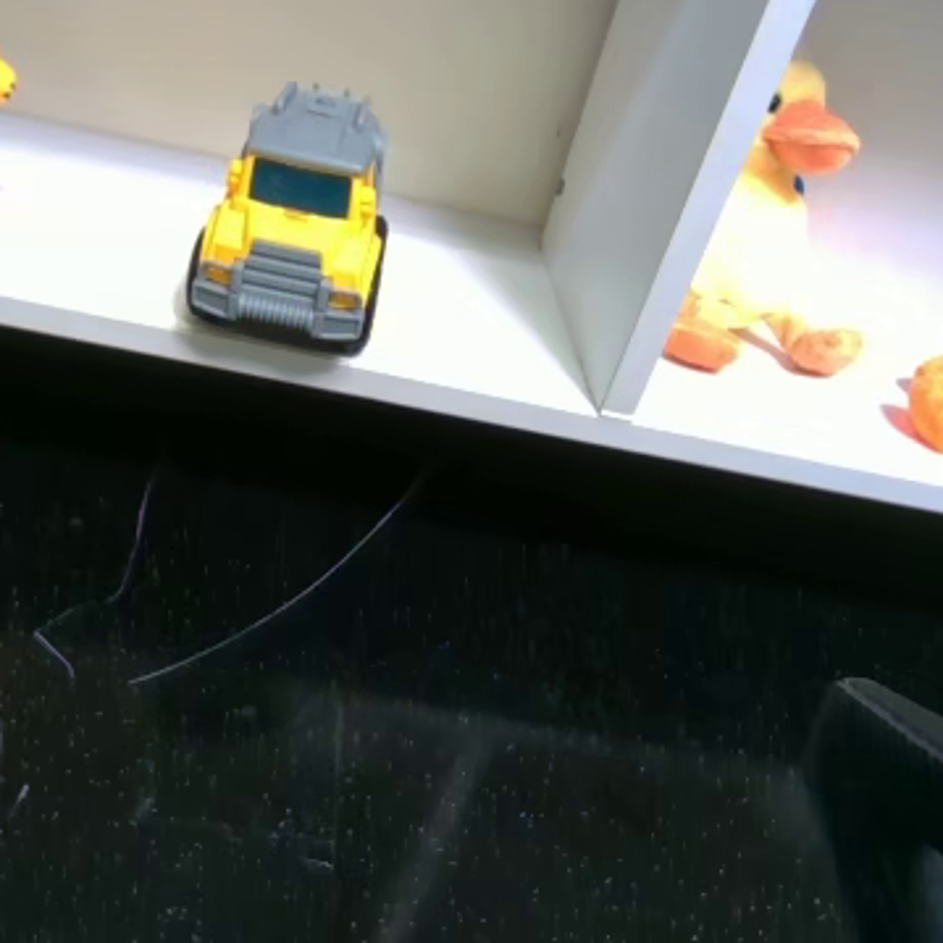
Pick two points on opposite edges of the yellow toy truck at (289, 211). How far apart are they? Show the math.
Real size ≈ 5.3 cm
Endpoints: (224, 197), (386, 233)
Size in pixels = √((386 − 224)² + (233 − 197)²) = 166 px
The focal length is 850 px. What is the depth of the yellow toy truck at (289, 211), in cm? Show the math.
Distance from the camera = focal length × real size / size in pixels = 850 × 5.3 / 166 = 27.1 cm
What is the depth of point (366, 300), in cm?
27.1
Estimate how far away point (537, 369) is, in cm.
31.5
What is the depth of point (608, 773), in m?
0.29
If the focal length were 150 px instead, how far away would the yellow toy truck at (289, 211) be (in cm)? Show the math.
Distance from the camera = focal length × real size / size in pixels = 150 × 5.3 / 166 = 4.8 cm
